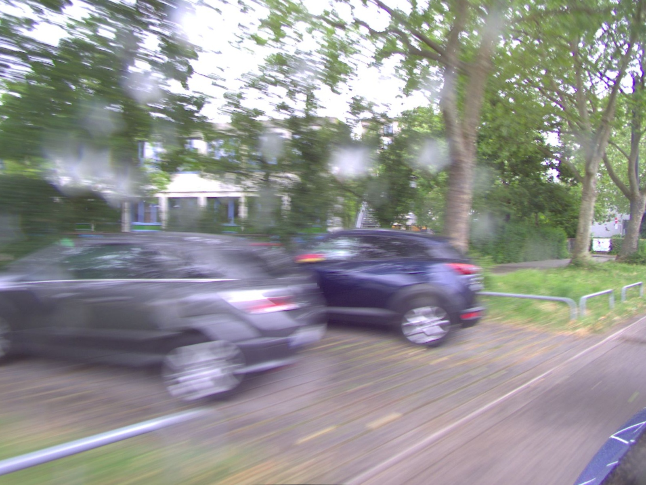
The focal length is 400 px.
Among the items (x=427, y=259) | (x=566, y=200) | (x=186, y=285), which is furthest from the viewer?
(x=566, y=200)

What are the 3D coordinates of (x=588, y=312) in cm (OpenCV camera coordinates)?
(506, 129, 797)

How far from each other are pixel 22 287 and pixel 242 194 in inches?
386

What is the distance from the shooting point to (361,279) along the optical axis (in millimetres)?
5589

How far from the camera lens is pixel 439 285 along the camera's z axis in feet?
17.6

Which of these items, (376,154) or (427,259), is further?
(376,154)

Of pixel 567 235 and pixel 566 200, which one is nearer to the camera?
pixel 566 200

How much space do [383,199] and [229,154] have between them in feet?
20.0

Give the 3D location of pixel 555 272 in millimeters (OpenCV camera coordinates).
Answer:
(8569, 1052, 15293)

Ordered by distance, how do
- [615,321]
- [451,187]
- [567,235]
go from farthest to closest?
[567,235]
[451,187]
[615,321]

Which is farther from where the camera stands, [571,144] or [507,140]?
[571,144]

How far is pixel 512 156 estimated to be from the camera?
24.2 m

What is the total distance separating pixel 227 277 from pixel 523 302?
709 centimetres

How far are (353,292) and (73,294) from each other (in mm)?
3414

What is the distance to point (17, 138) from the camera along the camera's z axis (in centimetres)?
639

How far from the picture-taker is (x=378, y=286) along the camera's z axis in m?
5.57

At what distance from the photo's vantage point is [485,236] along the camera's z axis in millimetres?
18728

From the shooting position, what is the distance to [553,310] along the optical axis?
27.2 feet

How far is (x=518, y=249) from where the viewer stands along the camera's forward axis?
21324 mm

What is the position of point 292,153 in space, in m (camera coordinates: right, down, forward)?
(-0.96, -2.68, 12.51)

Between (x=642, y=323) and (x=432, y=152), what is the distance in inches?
301

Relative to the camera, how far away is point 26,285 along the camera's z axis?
3.78 m

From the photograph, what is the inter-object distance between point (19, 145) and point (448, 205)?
924 centimetres
